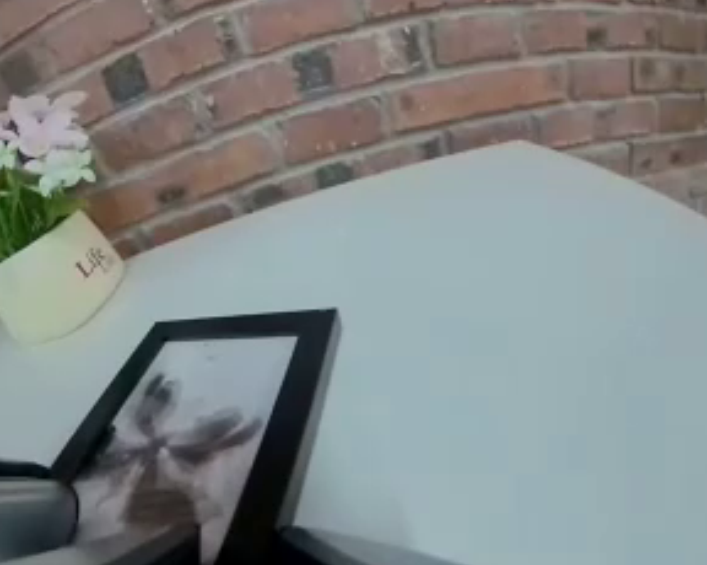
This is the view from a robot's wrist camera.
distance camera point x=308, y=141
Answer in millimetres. 382mm
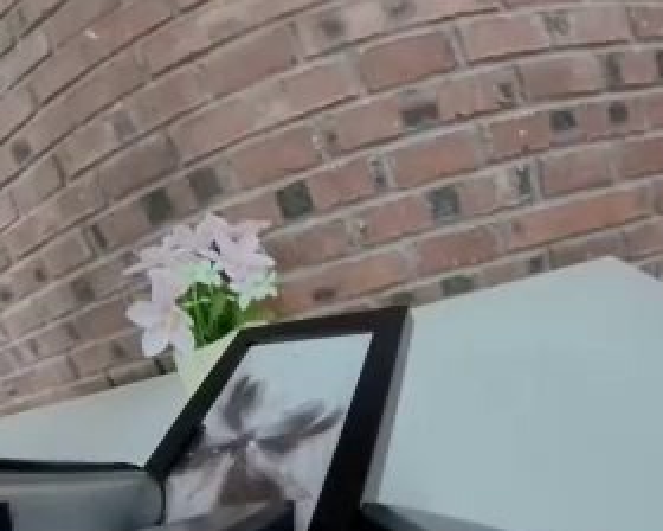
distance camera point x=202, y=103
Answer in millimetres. 410mm
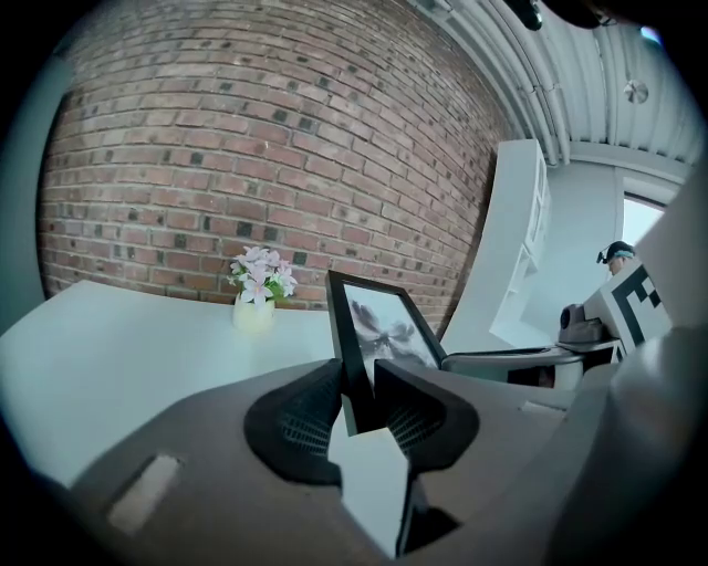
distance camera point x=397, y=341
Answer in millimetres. 141mm
